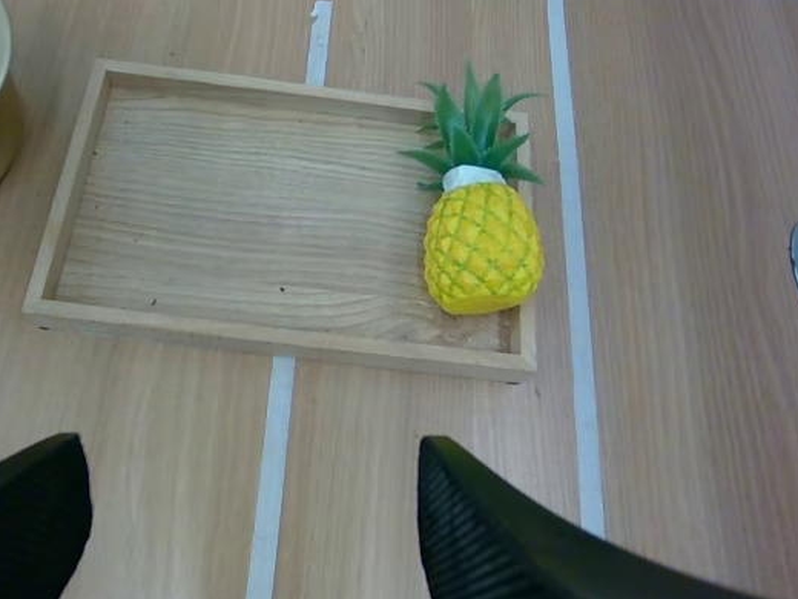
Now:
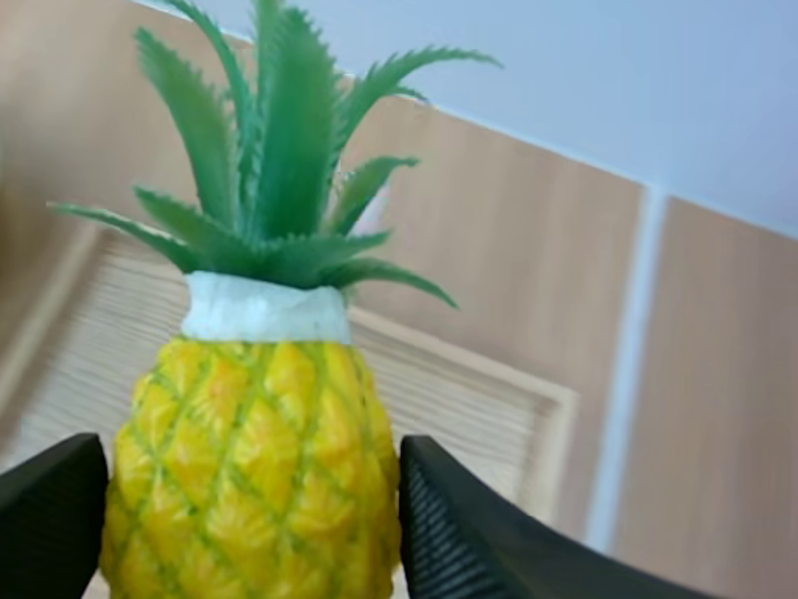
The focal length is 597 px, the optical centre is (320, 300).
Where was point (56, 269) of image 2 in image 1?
[77, 120]
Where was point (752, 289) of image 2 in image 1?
[648, 26]
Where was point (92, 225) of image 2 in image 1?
[97, 79]
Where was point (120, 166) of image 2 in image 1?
[104, 37]
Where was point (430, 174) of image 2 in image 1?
out of view
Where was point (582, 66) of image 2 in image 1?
out of view
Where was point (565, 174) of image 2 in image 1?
out of view
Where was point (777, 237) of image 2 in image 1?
out of view
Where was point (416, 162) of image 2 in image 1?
out of view
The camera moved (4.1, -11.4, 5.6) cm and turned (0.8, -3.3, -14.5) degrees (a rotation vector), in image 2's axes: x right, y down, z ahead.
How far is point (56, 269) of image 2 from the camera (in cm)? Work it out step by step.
In image 1: (77, 120)
Lens distortion: small
Without the rotation = (77, 120) rotated by (-0.8, 3.3, 14.5) degrees = (167, 83)
Disparity in y = 83 - 269 = -186 px
Pixels from centre = 83 - 300 = -217 px
Depth = (focal length * move down - pixels from centre * move ahead) / disparity = (597 * (-11.4) - (-217) * 5.6) / (-186) = (-6805.8 - (-1215.2)) / (-186) = -5590.6 / (-186) = 30.1 cm
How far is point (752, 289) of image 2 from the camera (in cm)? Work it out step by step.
In image 1: (648, 26)
Lens distortion: small
Without the rotation = (648, 26) rotated by (-0.8, 3.3, 14.5) degrees = (752, 124)
Disparity in y = 124 - 289 = -165 px
Pixels from centre = 124 - 300 = -176 px
Depth = (focal length * move down - pixels from centre * move ahead) / disparity = (597 * (-11.4) - (-176) * 5.6) / (-165) = (-6805.8 - (-985.6)) / (-165) = -5820.2 / (-165) = 35.3 cm
